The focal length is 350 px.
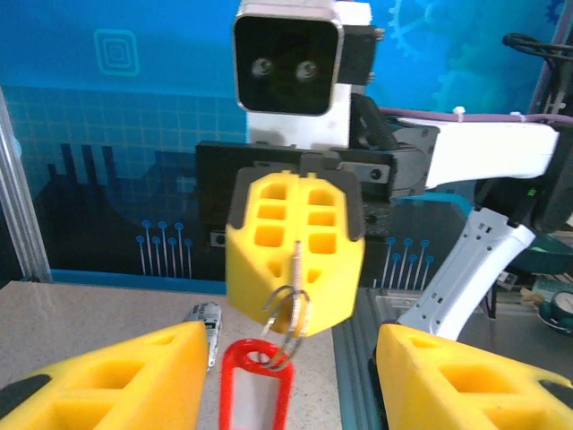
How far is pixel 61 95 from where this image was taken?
658 millimetres

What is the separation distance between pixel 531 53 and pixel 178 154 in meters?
0.605

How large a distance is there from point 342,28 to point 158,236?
2.381 ft

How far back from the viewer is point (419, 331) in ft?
0.275

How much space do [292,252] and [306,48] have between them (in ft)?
0.256

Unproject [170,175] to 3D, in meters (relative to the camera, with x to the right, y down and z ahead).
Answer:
(-0.238, -0.081, 0.714)

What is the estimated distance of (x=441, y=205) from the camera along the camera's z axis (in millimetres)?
717

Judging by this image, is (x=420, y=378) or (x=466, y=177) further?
(x=466, y=177)

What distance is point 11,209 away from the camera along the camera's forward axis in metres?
0.725

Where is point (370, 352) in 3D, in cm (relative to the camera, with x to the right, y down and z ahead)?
(15.1, 24.9, 62.7)

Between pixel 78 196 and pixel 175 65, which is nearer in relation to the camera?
pixel 175 65

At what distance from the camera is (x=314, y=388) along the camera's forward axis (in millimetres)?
552

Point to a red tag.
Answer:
(258,394)

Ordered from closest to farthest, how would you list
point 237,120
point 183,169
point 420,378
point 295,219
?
point 420,378 → point 295,219 → point 237,120 → point 183,169

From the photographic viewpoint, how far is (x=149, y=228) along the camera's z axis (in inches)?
30.26

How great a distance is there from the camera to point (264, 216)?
0.135m

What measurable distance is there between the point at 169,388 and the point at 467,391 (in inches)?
2.41

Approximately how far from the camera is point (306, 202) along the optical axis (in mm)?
136
